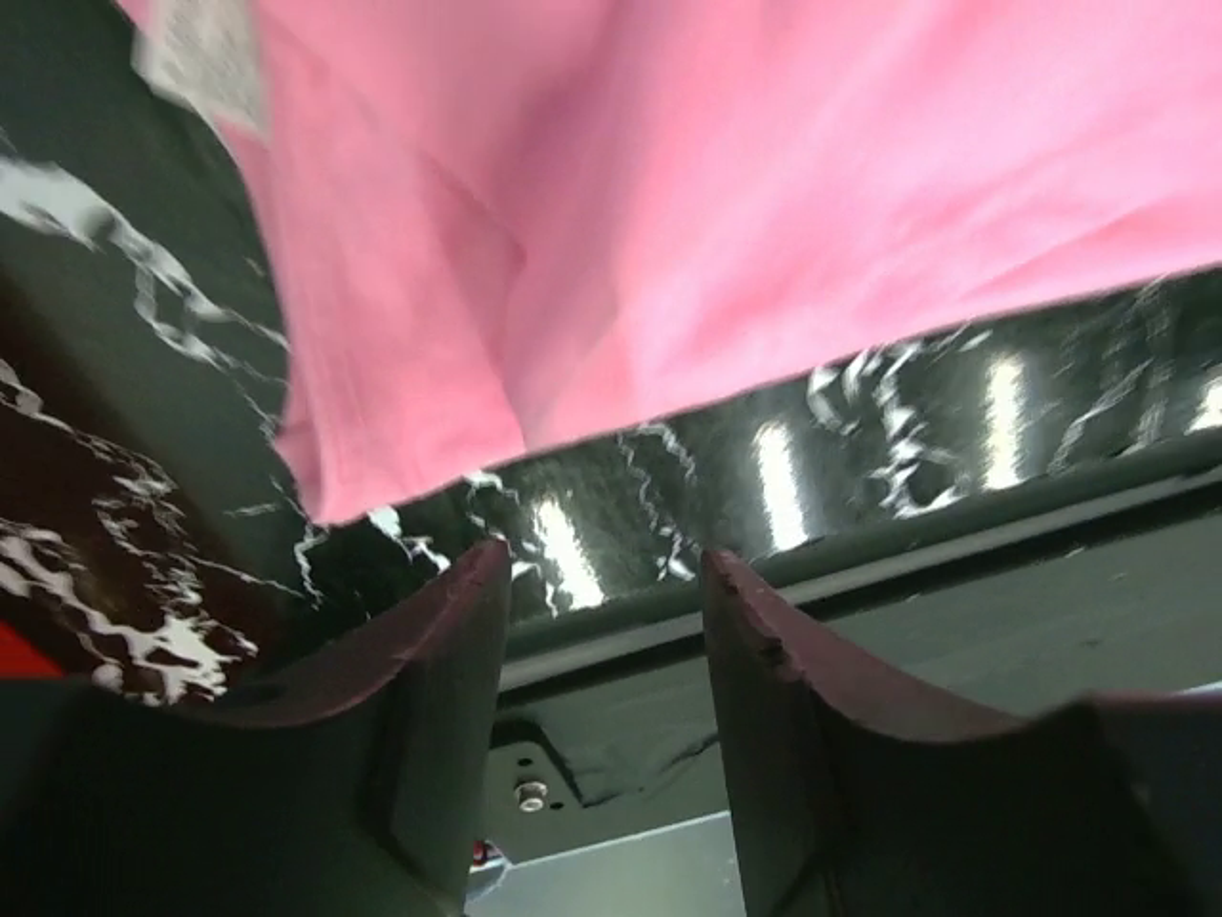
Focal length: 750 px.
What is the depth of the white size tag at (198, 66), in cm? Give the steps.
Physical size: about 2.5 cm
Edge pixels: (136, 66), (258, 66)
Apparent size = 258 - 136 = 122 px
Distance = focal length * physical size / apparent size = 750 * 2.5 / 122 = 15.4 cm
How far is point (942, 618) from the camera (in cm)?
29.1
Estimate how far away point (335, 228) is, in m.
0.16
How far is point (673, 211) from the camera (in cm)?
17.2
